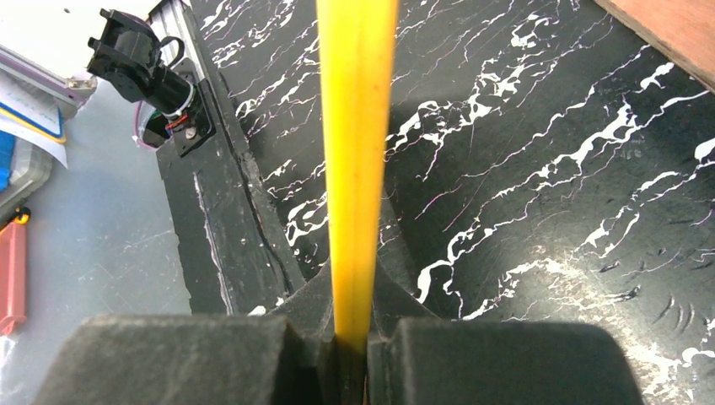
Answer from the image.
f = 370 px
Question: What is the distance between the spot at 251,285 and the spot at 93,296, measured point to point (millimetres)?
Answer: 294

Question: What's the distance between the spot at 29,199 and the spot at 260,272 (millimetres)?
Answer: 630

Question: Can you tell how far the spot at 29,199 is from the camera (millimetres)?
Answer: 716

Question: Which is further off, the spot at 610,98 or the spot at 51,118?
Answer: spot at 51,118

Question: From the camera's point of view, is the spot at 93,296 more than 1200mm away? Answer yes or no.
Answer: No

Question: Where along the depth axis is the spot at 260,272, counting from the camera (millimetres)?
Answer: 408

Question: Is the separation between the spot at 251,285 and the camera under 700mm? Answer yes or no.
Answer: Yes

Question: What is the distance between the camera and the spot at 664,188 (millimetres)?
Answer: 268

